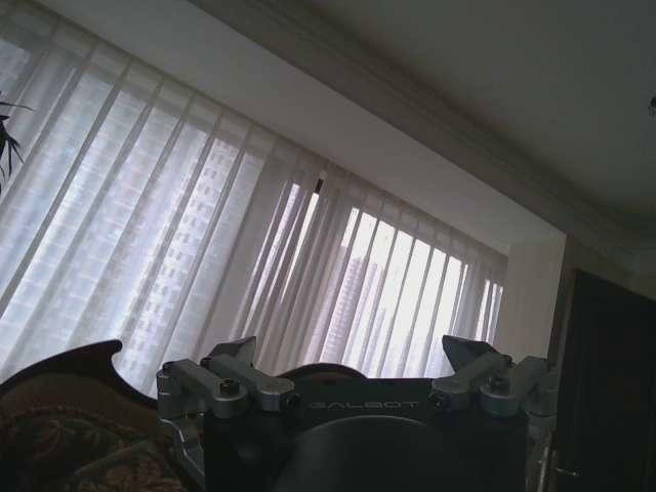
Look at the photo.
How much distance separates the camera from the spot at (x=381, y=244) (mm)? 2970 mm
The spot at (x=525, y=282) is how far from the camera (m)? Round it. 2.62 m
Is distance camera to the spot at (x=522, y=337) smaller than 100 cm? no
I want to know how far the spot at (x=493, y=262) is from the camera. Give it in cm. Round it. 346 cm
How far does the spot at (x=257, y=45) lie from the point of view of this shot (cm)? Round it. 171 cm
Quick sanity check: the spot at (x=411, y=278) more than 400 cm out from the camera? no
